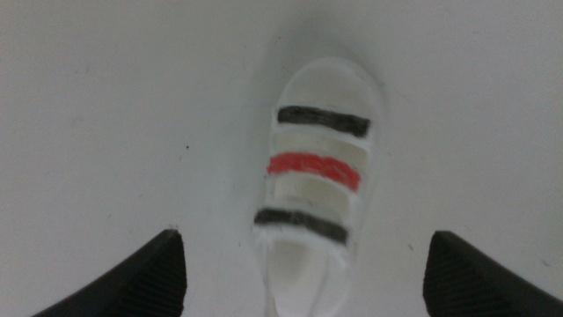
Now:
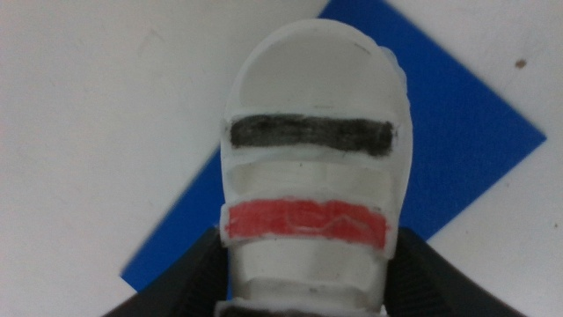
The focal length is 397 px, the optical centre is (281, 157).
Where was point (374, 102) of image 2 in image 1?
moved
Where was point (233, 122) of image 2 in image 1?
moved
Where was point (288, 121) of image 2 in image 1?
moved
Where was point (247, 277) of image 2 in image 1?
moved
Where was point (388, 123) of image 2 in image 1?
moved
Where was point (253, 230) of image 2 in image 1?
moved
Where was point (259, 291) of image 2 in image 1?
moved
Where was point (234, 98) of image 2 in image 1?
moved
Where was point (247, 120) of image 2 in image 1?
moved
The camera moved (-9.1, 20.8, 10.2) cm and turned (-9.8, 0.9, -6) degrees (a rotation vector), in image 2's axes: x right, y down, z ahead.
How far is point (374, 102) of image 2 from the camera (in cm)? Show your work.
In image 1: it moved, so can't triangulate
Estimated depth ≈ 10.0 cm
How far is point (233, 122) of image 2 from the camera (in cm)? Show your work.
In image 1: it moved, so can't triangulate
Estimated depth ≈ 10.0 cm
